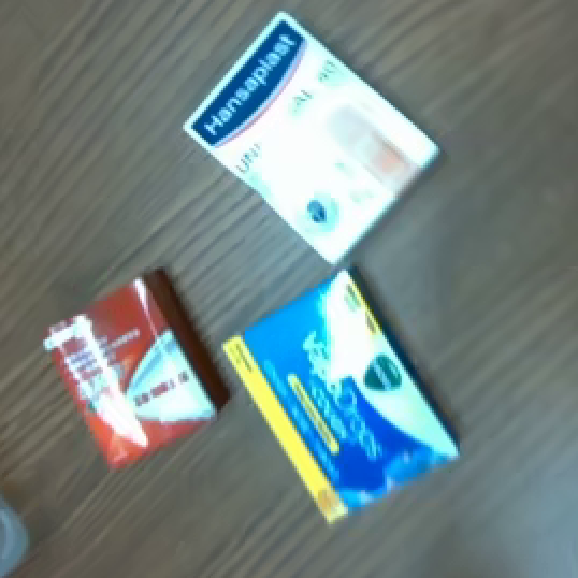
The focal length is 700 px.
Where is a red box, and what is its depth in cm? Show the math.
Pixel: (129, 357)
Endpoints: (99, 301), (174, 439)
Span in pixels = √((174 − 99)² + (439 − 301)²) = 157 px
Physical span ≈ 8.6 cm
Depth = focal length × physical span ÷ span in pixels = 700 × 8.6 ÷ 157 = 38.3 cm
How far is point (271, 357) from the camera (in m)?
0.38
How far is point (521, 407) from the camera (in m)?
0.38
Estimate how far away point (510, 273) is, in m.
0.38
